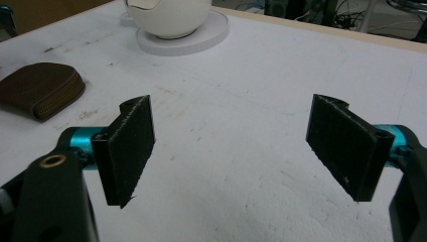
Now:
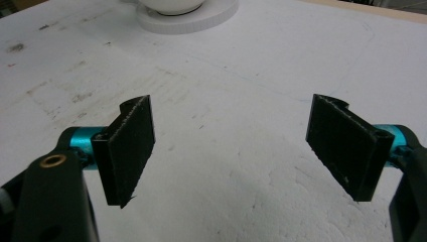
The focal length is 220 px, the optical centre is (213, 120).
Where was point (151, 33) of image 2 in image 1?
[150, 55]
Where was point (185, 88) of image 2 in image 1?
[183, 104]
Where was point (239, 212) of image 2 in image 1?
[233, 211]
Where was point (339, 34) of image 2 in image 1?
[319, 56]
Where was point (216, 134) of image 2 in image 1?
[212, 145]
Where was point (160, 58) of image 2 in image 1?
[160, 78]
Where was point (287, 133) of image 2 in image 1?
[274, 143]
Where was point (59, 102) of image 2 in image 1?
[67, 118]
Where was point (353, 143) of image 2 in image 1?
on the gripper
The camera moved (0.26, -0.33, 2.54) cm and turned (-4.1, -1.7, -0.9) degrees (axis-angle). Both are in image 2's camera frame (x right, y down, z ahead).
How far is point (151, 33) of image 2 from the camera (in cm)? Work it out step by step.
In image 1: (150, 55)
Lens distortion: small
With the camera's turn undone = (150, 55) rotated by (4.1, 1.7, 0.9) degrees = (157, 37)
Shift in x = 157 − 151 = 6 px, too small to triangulate
Depth ≈ 32.2 cm
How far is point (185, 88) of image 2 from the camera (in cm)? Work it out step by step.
In image 1: (183, 104)
Lens distortion: small
With the camera's turn undone = (183, 104) rotated by (4.1, 1.7, 0.9) degrees = (190, 88)
Shift in x = 190 − 185 = 5 px, too small to triangulate
Depth ≈ 23.1 cm
